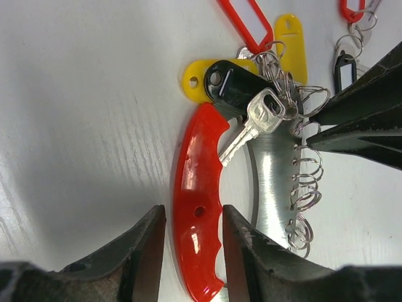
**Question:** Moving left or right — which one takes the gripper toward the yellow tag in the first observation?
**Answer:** right

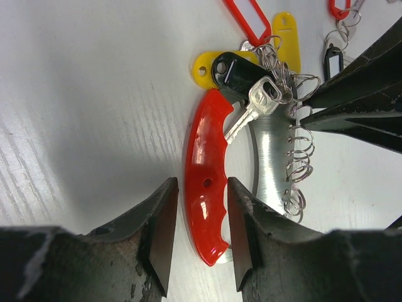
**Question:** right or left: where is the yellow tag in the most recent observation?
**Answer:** right

